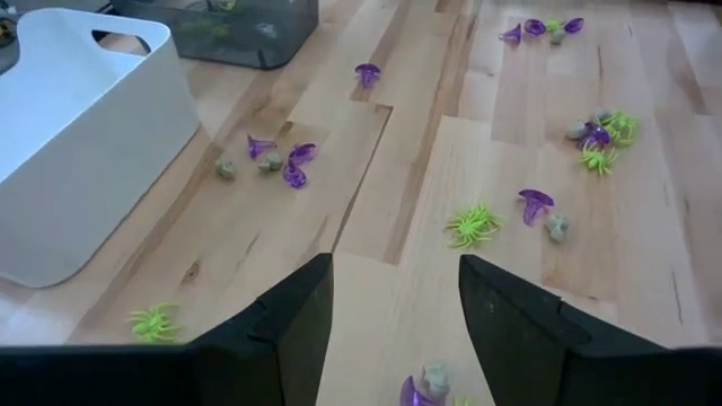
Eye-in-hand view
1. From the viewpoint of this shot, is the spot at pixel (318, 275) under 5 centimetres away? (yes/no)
no
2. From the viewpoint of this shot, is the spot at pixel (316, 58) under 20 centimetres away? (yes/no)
no
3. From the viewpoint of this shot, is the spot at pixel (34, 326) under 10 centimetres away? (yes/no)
no
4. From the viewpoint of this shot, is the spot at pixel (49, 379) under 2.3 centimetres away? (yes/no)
no
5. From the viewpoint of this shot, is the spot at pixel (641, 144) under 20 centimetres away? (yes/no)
no
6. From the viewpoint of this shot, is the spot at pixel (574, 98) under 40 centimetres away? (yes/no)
yes
